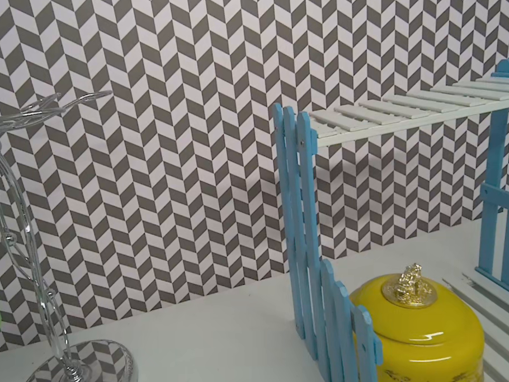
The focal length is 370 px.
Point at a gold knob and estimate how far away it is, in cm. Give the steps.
Pixel: (410, 289)
Edge pixels: (392, 302), (428, 279)
Size in pixels = sqrt((428 - 392)^2 + (302 - 279)^2) = 43 px
Actual size ≈ 4.2 cm
Depth = focal length * actual size / size in pixels = 370 * 4.2 / 43 = 36.1 cm
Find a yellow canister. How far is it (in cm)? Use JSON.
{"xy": [429, 329], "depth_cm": 34.0}
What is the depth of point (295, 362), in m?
0.467
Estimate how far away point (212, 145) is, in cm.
58.6
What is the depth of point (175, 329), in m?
0.555
